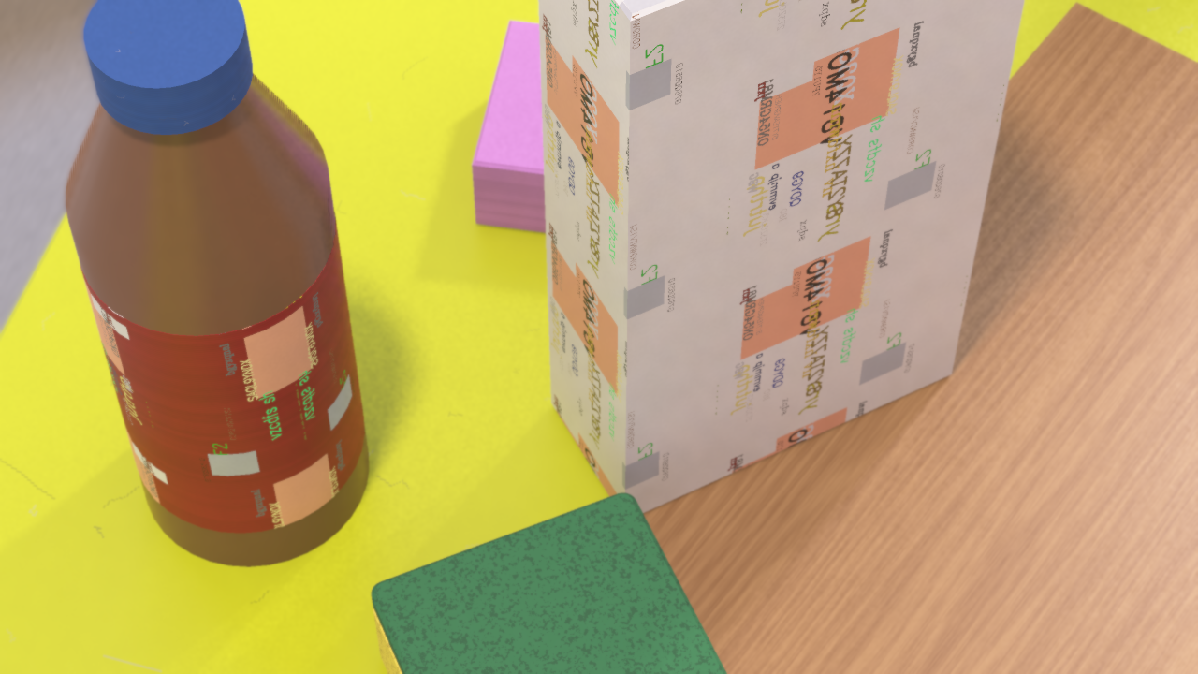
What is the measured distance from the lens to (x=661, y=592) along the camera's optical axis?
1.745 ft

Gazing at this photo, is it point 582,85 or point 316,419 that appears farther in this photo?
point 316,419

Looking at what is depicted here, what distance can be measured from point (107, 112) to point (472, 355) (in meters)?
0.152

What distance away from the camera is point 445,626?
1.729 feet

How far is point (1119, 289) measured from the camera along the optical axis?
0.615 m

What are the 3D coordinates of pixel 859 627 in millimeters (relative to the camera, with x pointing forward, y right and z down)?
(560, 59, 65)

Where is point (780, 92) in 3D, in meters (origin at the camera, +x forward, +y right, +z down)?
(0.478, 0.035, -0.047)

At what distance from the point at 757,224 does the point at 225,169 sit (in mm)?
109

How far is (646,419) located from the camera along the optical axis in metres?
0.546

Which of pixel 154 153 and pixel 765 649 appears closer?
pixel 154 153

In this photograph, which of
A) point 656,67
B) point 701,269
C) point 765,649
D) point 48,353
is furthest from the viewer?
point 48,353

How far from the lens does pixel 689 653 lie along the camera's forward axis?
52.3 centimetres

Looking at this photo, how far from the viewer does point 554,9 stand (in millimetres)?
476

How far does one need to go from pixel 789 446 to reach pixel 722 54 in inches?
5.92

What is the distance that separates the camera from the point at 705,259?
509 millimetres

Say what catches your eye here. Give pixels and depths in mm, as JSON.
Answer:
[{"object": "bottle", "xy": [216, 285], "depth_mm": 485}]

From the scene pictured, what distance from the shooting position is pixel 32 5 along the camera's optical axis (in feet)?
5.801

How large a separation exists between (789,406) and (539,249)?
0.285 feet
